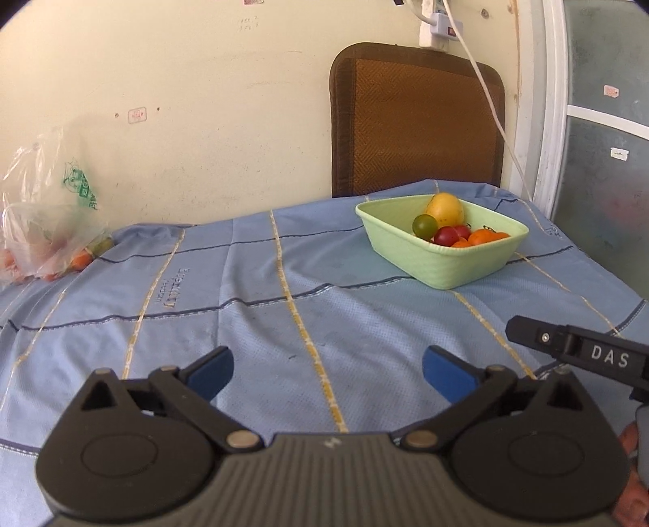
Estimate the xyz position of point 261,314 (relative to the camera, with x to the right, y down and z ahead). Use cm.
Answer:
(-6.3, 3.1, 26.1)

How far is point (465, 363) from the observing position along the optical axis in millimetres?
105

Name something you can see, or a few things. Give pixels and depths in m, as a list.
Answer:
- green tomato (424, 225): 0.304 m

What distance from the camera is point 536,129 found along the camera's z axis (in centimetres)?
48.5

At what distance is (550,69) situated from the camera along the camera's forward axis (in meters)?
0.389

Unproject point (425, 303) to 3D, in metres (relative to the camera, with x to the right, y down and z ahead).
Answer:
(0.086, 0.022, 0.268)

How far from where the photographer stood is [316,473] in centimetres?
4.9

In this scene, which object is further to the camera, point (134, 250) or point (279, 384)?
point (134, 250)

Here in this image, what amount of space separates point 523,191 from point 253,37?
0.619 meters

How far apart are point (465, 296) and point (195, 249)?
0.350 metres

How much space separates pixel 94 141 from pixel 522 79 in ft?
2.765

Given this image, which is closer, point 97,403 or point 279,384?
point 97,403

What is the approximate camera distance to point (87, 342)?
0.214 meters

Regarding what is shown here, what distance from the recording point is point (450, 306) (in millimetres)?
264

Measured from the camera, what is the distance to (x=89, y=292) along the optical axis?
28.8cm

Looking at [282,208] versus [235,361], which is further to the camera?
[282,208]

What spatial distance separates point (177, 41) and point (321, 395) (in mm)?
514

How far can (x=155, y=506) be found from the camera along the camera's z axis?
0.035m
